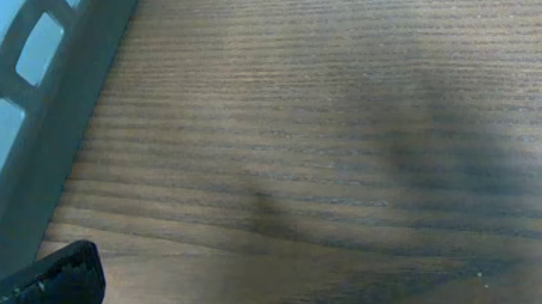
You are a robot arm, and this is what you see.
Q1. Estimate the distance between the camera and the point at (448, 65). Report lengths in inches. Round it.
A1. Roughly 7 in.

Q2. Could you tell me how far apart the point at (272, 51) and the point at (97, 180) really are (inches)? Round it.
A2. Roughly 4 in.

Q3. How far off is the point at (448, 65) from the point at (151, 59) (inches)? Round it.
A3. Roughly 6 in.

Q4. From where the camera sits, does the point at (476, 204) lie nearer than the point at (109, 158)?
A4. Yep.

